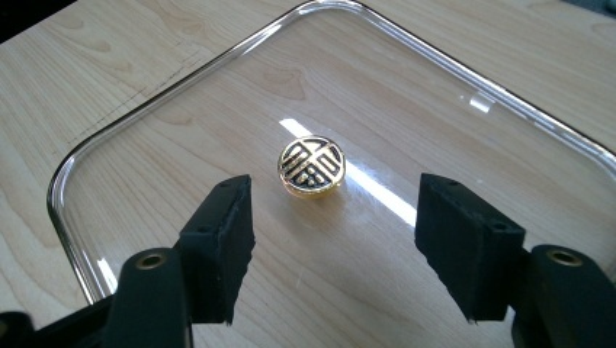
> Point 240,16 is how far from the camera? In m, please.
Somewhere near 0.258 meters.
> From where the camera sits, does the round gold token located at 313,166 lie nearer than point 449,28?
yes
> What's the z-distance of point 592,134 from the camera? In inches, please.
It's roughly 6.9 inches from the lens.
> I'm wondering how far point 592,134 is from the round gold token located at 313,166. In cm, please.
Around 16.0 centimeters, point to point.
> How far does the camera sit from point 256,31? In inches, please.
About 9.7 inches.
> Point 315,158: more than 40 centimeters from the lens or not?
no
